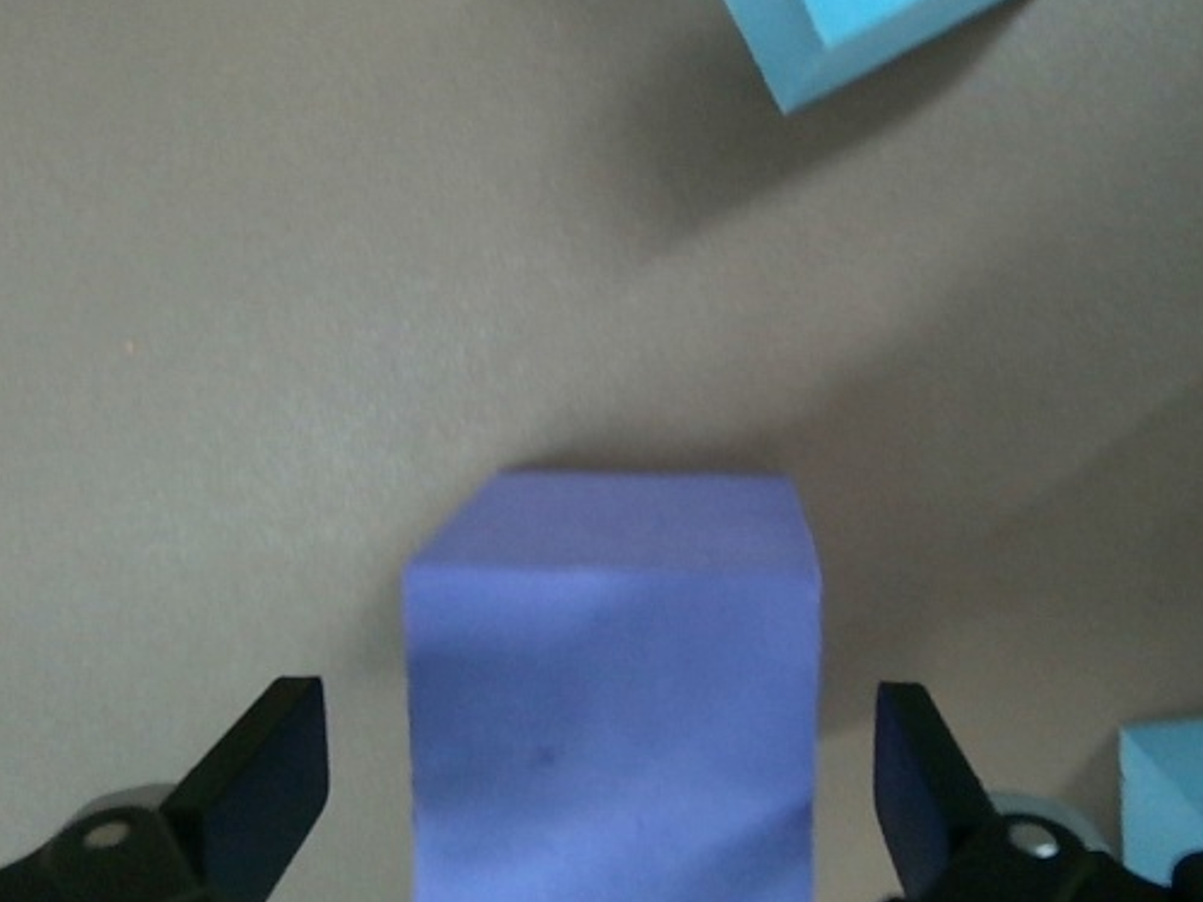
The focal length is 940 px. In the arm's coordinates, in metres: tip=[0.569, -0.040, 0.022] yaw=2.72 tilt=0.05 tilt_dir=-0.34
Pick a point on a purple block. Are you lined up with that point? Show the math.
Purple block: at (611, 705)
Spot straight below the gripper: (600, 735)
Error right in the picture: about 0.005 m
Error up in the picture: about 0.020 m
Picture right, in the arm's axes = (cos(yaw), sin(yaw)) = (cos(2.72), sin(2.72)) = (-0.912, 0.409)
Picture up, in the arm's axes = (-sin(yaw), cos(yaw)) = (-0.409, -0.912)
Move = error right * picture right + error up * picture up = 0.005 * (-0.912, 0.409) + 0.020 * (-0.409, -0.912) = (-0.013, -0.016) m
Target = tip + move = (0.569, -0.040) + (-0.013, -0.016) = (0.556, -0.056) m
Length of the move = sqrt((-0.013)^2 + (-0.016)^2) = 0.021 m
Lined up (within 0.02 m)? 0.021 >= 0.02, so no
